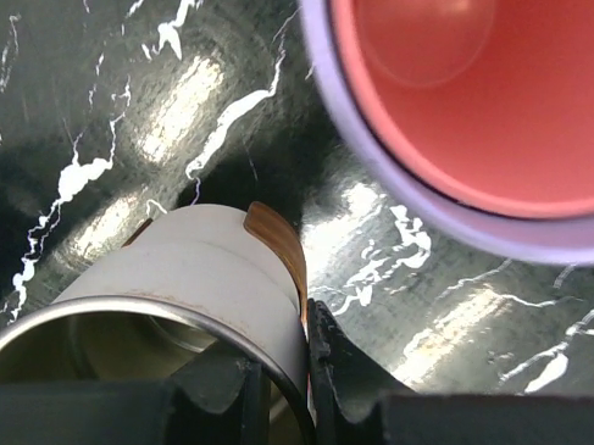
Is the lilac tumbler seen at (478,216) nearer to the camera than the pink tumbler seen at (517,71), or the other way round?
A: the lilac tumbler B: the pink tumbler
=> A: the lilac tumbler
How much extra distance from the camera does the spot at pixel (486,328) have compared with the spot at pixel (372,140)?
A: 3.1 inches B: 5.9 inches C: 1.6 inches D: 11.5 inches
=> B: 5.9 inches
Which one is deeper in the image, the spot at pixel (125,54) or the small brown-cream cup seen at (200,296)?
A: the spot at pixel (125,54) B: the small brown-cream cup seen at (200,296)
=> A: the spot at pixel (125,54)
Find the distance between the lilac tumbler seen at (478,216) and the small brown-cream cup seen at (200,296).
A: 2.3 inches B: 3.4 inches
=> A: 2.3 inches
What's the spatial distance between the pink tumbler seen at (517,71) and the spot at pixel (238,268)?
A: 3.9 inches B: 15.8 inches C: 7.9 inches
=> A: 3.9 inches
